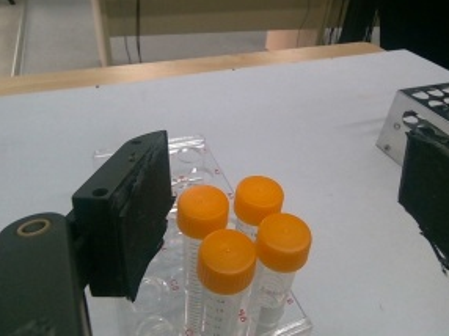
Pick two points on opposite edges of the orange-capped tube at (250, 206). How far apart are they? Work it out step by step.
Real size ≈ 2.4 cm
Endpoints: (236, 222), (275, 180)
Size in pixels = √((275 - 236)² + (222 - 180)²) = 57 px
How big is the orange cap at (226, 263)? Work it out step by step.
Real size ≈ 2.2 cm
Endpoints: (226, 230), (226, 294)
Size in pixels = 294 - 230 = 64 px
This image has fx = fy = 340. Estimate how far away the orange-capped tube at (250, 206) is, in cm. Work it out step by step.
Distance from the camera = focal length · real size / size in pixels = 340 · 2.4 / 57 = 14.3 cm
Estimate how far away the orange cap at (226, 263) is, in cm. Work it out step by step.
Distance from the camera = focal length · real size / size in pixels = 340 · 2.2 / 64 = 11.7 cm
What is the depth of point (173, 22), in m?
1.576
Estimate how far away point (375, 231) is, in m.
0.297
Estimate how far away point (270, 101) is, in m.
0.463
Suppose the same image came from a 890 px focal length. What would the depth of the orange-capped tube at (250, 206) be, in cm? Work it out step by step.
Distance from the camera = focal length · real size / size in pixels = 890 · 2.4 / 57 = 37.5 cm
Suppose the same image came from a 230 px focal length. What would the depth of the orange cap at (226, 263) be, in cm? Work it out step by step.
Distance from the camera = focal length · real size / size in pixels = 230 · 2.2 / 64 = 7.9 cm
